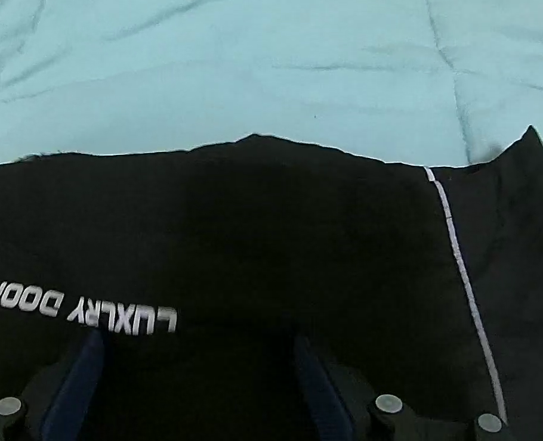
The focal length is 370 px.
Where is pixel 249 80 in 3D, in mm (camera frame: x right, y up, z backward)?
(-11, 83, -207)

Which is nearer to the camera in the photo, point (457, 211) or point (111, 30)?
point (457, 211)

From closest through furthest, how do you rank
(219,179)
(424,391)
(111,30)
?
(424,391), (219,179), (111,30)

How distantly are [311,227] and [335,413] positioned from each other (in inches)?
3.13

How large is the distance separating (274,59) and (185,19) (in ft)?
0.266

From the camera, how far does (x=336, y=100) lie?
194 millimetres

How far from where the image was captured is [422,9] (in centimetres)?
20.2

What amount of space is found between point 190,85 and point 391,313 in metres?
0.169

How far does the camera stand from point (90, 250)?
126 millimetres

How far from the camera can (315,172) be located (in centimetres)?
15.9

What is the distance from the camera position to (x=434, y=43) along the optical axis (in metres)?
0.195

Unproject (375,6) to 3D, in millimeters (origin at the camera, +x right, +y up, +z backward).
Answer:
(75, 141, -208)

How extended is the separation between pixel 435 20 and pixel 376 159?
11.7 cm

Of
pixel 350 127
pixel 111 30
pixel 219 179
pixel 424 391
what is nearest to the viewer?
pixel 424 391

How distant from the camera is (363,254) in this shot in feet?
0.476

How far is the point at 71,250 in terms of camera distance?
4.89 inches

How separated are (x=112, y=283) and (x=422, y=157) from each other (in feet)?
0.511

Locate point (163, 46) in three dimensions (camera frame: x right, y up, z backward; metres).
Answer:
(-0.070, 0.122, -0.227)

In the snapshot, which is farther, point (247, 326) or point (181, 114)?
point (181, 114)

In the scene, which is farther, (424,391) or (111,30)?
(111,30)

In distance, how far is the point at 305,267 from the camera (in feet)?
0.453

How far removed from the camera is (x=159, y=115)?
0.674ft

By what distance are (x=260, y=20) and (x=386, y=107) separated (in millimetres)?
105
